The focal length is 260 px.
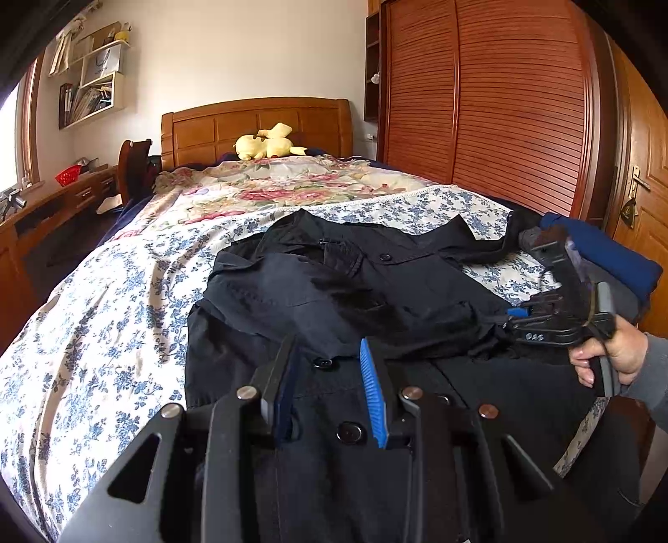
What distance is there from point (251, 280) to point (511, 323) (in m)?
0.38

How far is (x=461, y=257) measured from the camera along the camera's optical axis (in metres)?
0.46

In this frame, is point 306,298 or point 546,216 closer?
point 306,298

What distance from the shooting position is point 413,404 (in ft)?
0.24

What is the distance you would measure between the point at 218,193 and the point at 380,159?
1180mm

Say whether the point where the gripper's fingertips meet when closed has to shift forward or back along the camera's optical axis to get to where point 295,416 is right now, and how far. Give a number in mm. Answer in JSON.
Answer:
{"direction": "forward", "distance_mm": 75}

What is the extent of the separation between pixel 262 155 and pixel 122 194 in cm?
91.9

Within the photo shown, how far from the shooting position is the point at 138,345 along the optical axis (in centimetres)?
28.4

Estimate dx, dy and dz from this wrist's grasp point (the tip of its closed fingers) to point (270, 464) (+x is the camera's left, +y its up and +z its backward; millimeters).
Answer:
(48, -113, -29)

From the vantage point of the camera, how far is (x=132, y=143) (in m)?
0.82

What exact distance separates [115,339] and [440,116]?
5.012 feet

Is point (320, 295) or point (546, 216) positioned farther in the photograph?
point (546, 216)

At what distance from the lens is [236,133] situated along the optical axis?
153.2 centimetres

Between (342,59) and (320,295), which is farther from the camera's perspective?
(342,59)

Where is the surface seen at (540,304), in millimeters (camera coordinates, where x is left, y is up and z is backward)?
(-265, -34, -245)

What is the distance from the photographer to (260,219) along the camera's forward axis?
0.67 m

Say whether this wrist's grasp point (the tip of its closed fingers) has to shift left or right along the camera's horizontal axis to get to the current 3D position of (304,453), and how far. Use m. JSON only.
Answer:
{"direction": "left", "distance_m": 0.022}

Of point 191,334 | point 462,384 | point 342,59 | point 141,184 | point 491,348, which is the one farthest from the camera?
point 342,59

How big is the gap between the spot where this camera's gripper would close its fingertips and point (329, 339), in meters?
0.17

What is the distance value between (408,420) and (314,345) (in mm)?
237

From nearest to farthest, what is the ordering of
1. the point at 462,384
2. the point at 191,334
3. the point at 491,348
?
the point at 462,384 → the point at 491,348 → the point at 191,334

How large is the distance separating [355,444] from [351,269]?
1.055ft

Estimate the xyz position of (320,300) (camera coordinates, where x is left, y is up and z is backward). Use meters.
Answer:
(0.015, -0.029, -0.326)

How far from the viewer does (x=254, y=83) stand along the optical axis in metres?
1.46

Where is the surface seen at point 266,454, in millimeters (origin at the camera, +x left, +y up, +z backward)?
(52, -143, -167)

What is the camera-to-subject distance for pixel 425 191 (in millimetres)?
873

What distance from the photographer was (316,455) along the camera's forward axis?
169 millimetres
